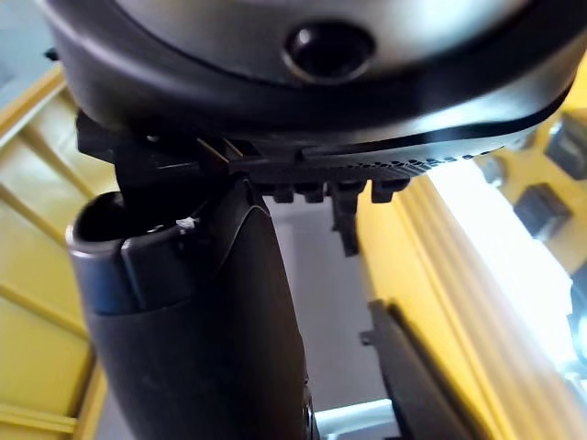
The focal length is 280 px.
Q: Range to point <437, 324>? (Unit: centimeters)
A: 18.8 cm.
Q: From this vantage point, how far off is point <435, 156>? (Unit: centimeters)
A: 7.4 cm.
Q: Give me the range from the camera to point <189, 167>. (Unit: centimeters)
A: 6.1 cm.
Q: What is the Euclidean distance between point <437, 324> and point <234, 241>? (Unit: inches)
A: 7.1 in.
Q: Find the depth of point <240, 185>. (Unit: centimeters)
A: 6.7 cm.
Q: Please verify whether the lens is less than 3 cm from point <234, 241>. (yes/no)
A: No.
